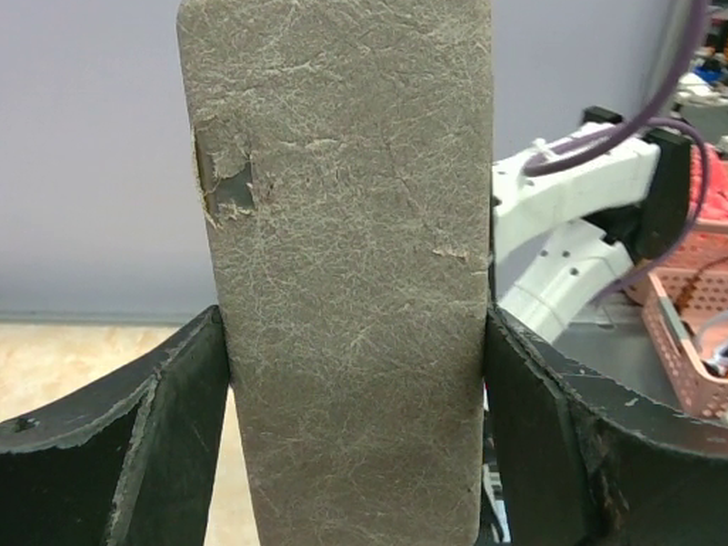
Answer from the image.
How much larger is the depth of pixel [507, 182] than that of pixel [122, 414]? Give it in cm. Tell me briefly. With pixel [122, 414] set to zero depth, pixel [507, 182] sits at 30.6 cm.
How much larger is the depth of pixel [524, 318] than that of pixel [460, 214]? Give it in cm. Tell me briefly. With pixel [460, 214] set to zero depth, pixel [524, 318] sits at 37.5 cm.
How much larger is the depth of pixel [75, 295] than that of pixel [88, 379]? Give it in cm. Tell me briefly. With pixel [88, 379] set to zero depth, pixel [75, 295] sits at 14.5 cm.
